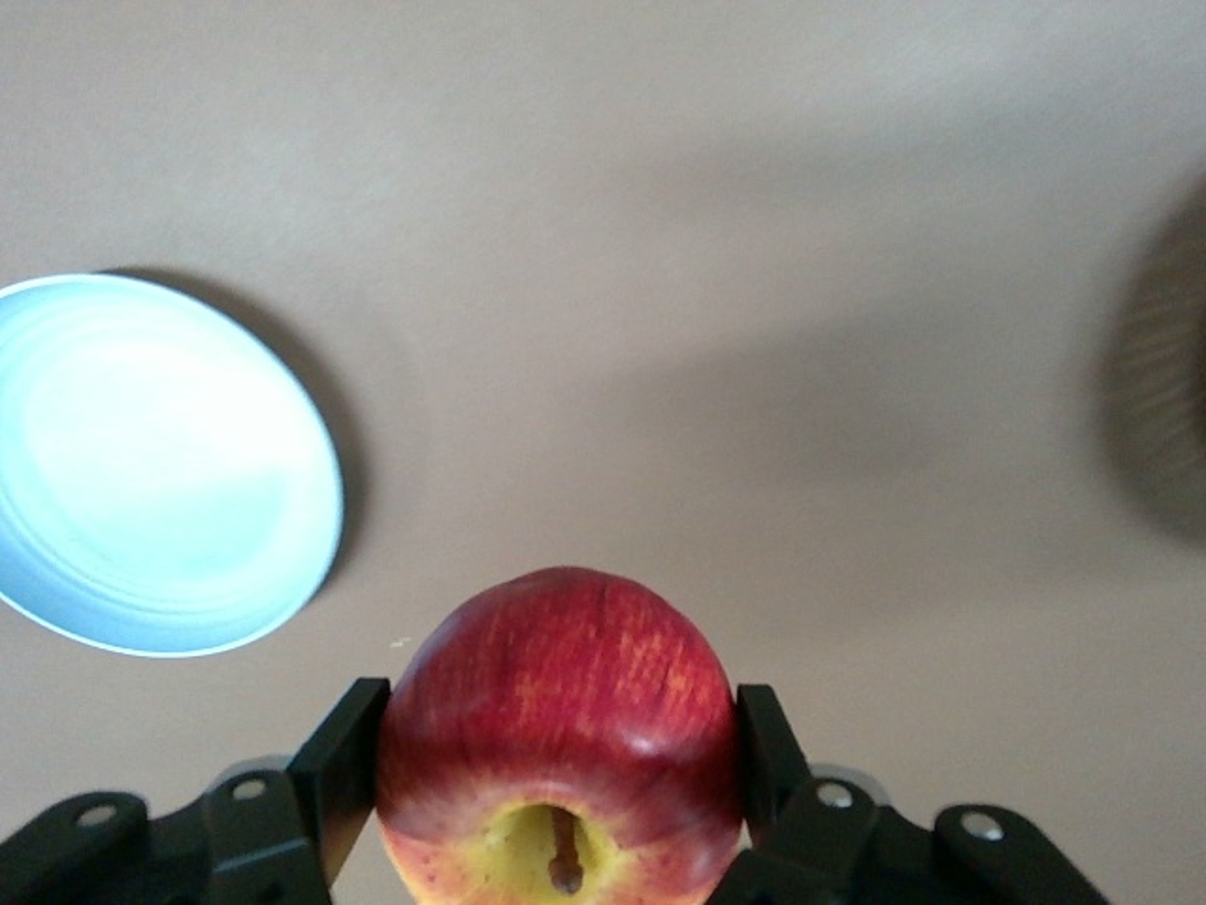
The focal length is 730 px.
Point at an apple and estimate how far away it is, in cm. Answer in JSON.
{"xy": [558, 736], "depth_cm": 11.6}
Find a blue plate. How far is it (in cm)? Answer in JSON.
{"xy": [174, 489], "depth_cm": 37.4}
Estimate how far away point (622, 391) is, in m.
0.37
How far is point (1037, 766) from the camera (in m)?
0.47
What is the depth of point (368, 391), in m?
0.37
